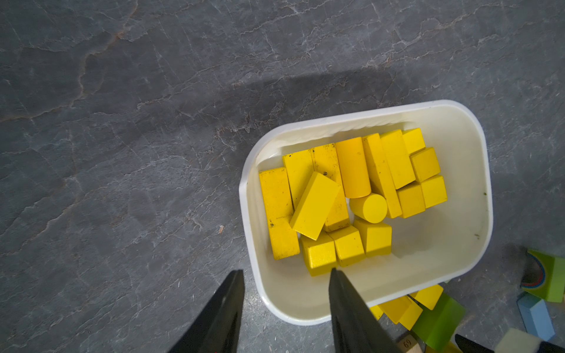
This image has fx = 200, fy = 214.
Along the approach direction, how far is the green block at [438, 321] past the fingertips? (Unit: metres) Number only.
0.073
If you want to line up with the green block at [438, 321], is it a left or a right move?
right
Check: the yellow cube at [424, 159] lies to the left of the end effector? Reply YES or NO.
NO
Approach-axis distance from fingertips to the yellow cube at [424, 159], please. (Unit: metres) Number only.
0.141
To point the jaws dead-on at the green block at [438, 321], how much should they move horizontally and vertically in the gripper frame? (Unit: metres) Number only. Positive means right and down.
(0.186, 0.172)
